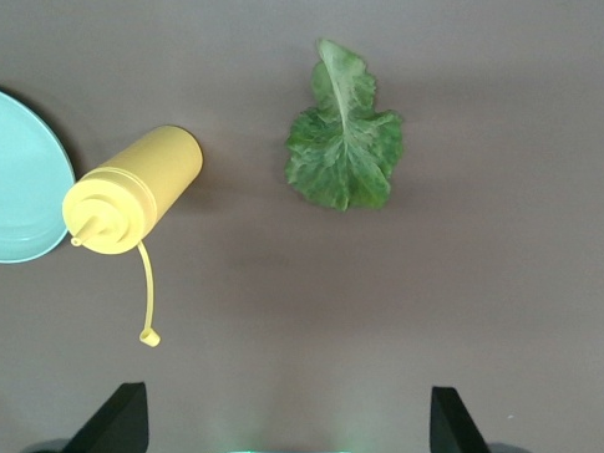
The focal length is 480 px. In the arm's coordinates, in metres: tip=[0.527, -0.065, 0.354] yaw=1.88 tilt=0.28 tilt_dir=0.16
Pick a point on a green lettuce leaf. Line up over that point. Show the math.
Green lettuce leaf: pixel (345, 147)
Spot straight below the gripper: (325, 150)
Error right in the image ~ 0.020 m
Error up in the image ~ 0.003 m
Image right, in the arm's axes = (cos(yaw), sin(yaw)) = (cos(1.88), sin(1.88)) = (-0.304, 0.953)
Image up, in the arm's axes = (-sin(yaw), cos(yaw)) = (-0.953, -0.304)
Move = error right * image right + error up * image up = 0.020 * (-0.304, 0.953) + 0.003 * (-0.953, -0.304) = (-0.009, 0.018) m
Target = tip + move = (0.527, -0.065) + (-0.009, 0.018) = (0.518, -0.047) m
Length of the move = sqrt((-0.009)**2 + 0.018**2) = 0.02012 m
Already lined up (within 0.02 m)? 0.02012 >= 0.02, so no
